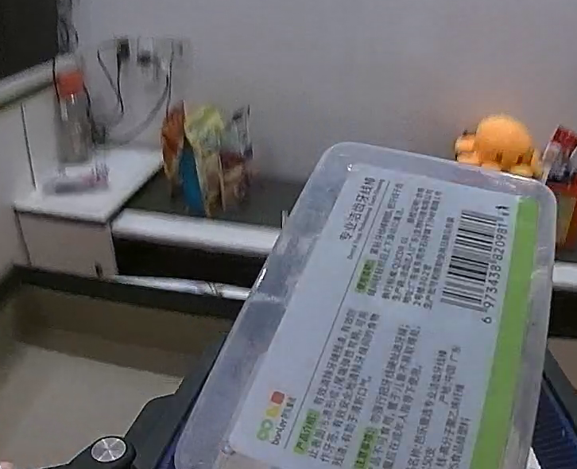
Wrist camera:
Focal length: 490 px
<question>What's the camera depth reading for point x=524, y=325?
A: 0.120 m
B: 0.083 m
C: 0.057 m
D: 0.173 m</question>
<answer>B</answer>
<question>What's the camera depth reading for point x=45, y=247?
A: 0.264 m
B: 1.163 m
C: 0.554 m
D: 2.443 m</question>
<answer>B</answer>
<question>What's the camera depth reading for point x=203, y=276?
A: 1.110 m
B: 2.080 m
C: 7.300 m
D: 3.897 m</question>
<answer>A</answer>
<question>What's the camera depth reading for point x=407, y=327?
A: 0.085 m
B: 0.172 m</question>
<answer>A</answer>
<question>What's the camera depth reading for point x=211, y=266?
A: 1.091 m
B: 2.146 m</question>
<answer>A</answer>
<question>What's the camera depth reading for point x=507, y=278?
A: 0.030 m
B: 0.051 m
C: 0.089 m</question>
<answer>C</answer>
<question>Tell me the distance between point x=524, y=325 and point x=203, y=276.
A: 2.115 m
B: 1.058 m
C: 0.748 m
D: 1.496 m</question>
<answer>B</answer>
<question>What's the range from the camera to point x=98, y=419?
A: 0.521 m
B: 0.276 m
C: 1.849 m
D: 0.981 m</question>
<answer>B</answer>
